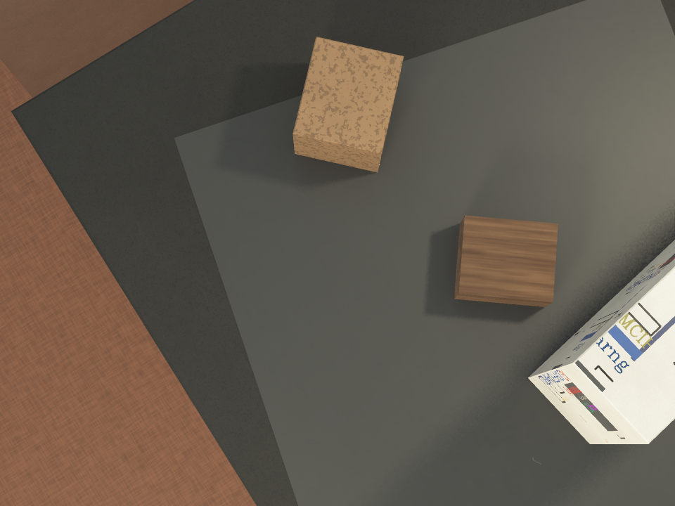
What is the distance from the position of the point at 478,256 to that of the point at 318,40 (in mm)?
177

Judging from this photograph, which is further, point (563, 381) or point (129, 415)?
point (129, 415)

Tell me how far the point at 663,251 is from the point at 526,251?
0.329 feet

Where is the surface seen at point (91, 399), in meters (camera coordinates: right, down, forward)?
(-0.338, 0.202, 1.795)

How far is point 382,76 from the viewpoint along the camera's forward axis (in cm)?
85.1

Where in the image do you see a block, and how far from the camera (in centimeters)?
(506, 261), 86.4 centimeters

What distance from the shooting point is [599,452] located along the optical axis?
876 mm

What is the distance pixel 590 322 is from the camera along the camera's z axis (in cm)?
86.3

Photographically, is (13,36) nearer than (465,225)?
No

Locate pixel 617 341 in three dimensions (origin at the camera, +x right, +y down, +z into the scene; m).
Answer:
(0.156, 0.049, 0.726)

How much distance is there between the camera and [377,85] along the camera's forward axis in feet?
2.788

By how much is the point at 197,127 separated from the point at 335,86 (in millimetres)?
114

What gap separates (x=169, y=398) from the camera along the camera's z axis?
5.893 ft

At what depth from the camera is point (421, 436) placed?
877 millimetres

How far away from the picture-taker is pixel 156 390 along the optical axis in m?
1.798

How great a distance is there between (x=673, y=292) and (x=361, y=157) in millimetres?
236

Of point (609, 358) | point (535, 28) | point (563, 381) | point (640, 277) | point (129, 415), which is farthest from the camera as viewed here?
point (129, 415)

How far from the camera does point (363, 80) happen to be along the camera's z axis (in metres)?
0.850
